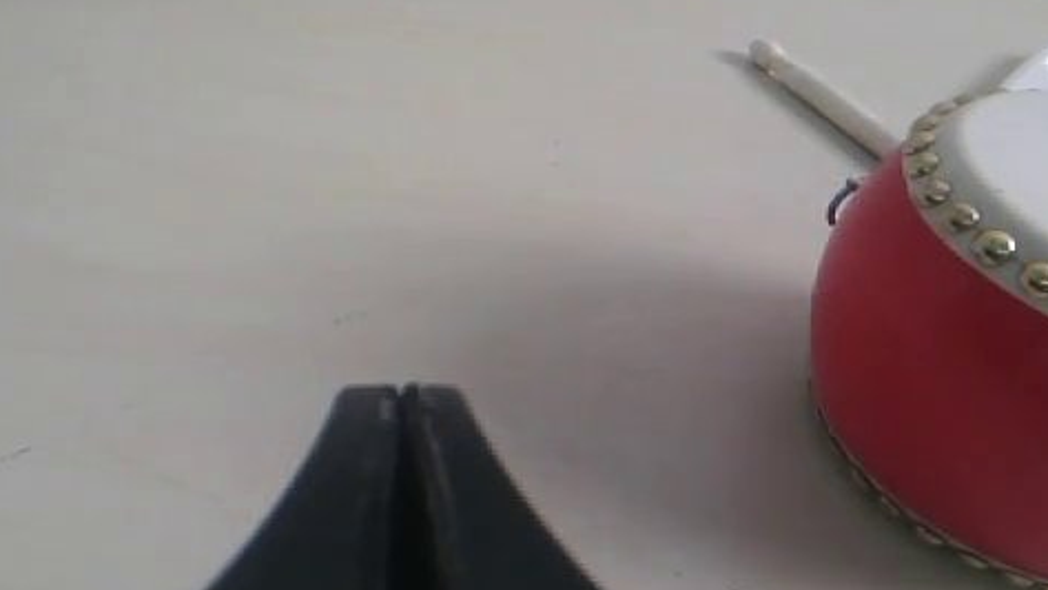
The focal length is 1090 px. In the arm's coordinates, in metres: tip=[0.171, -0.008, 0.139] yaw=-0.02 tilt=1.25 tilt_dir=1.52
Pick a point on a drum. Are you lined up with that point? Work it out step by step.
Drum: at (969, 360)
Going straight down, the gripper lands: below the image
Error right in the image: about 0.158 m
Error up in the image: about 0.120 m
Image right, in the arm's axes = (cos(yaw), sin(yaw)) = (cos(-0.02), sin(-0.02)) = (1.000, -0.020)
Image up, in the arm's axes = (-sin(yaw), cos(yaw)) = (0.020, 1.000)
Move = error right * image right + error up * image up = 0.158 * (1.000, -0.020) + 0.120 * (0.020, 1.000) = (0.160, 0.117) m
New position = tip + move = (0.171, -0.008) + (0.160, 0.117) = (0.331, 0.109) m
Length of the move = sqrt(0.160^2 + 0.117^2) = 0.198 m
Lined up (within 0.02 m)? 0.198 >= 0.02, so no
